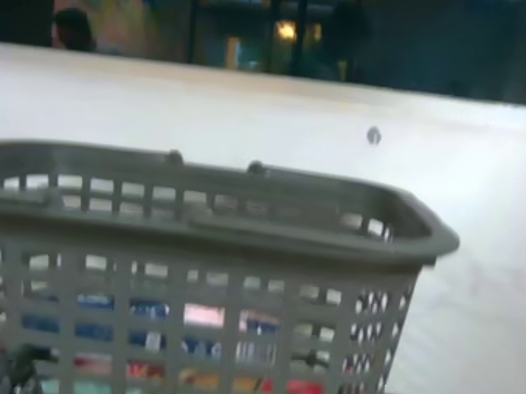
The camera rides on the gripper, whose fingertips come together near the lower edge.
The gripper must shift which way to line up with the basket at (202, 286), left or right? Pretty sure it's left.
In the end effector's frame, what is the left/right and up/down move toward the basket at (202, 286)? It's 0.066m left and 0.114m down.
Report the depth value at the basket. Depth: 0.316m.
